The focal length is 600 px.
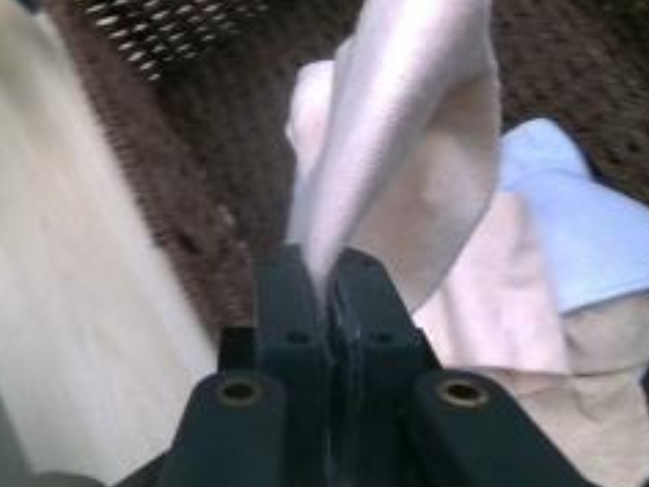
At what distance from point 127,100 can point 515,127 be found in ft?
0.661

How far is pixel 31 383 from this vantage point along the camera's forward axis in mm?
334

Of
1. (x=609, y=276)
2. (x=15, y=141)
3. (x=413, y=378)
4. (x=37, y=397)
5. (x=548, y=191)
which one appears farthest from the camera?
(x=15, y=141)

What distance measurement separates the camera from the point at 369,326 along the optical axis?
0.083 m

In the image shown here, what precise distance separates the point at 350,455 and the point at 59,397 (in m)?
0.300

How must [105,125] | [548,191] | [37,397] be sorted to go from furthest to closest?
[37,397]
[548,191]
[105,125]

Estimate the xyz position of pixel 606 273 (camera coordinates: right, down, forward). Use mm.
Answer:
(120, 13, 270)

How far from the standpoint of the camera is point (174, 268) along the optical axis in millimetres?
221

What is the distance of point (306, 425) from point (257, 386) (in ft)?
0.039

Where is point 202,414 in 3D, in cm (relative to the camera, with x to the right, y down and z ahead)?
(-1.4, 1.9, 6.6)

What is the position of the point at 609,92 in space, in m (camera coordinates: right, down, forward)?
(0.147, -0.079, 0.330)

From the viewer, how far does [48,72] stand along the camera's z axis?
15.44 inches

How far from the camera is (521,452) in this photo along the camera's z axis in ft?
0.203

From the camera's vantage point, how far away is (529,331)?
25.6 centimetres

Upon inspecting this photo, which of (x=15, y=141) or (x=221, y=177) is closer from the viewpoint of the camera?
(x=221, y=177)

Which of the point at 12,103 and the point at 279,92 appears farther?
the point at 12,103

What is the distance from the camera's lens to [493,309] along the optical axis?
0.259m

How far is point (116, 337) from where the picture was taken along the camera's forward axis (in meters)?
0.334

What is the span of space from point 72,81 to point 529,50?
283 mm

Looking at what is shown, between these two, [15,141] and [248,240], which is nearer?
[248,240]

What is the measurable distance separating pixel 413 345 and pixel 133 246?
29.7 centimetres

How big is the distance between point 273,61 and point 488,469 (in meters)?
0.334

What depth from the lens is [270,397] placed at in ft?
0.228
